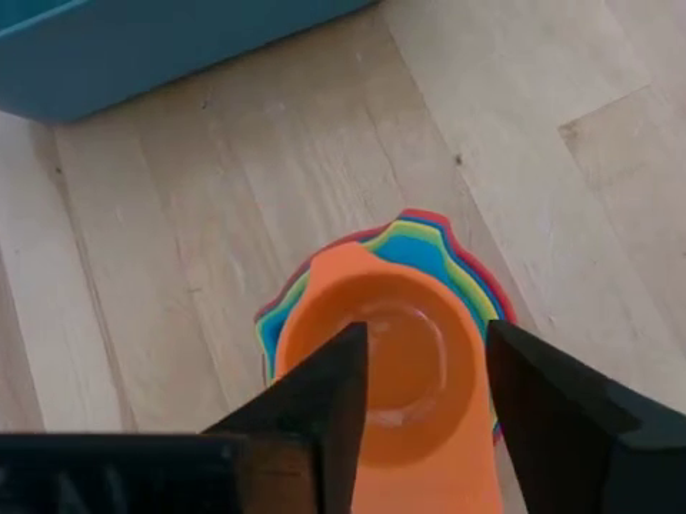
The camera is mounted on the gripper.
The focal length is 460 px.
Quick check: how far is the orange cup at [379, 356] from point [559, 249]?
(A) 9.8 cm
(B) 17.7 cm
A
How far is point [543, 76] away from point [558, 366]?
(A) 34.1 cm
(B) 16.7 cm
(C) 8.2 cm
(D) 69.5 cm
B
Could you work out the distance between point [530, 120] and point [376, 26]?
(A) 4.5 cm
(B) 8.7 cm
B
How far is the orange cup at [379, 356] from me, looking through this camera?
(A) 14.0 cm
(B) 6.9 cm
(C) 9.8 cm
A
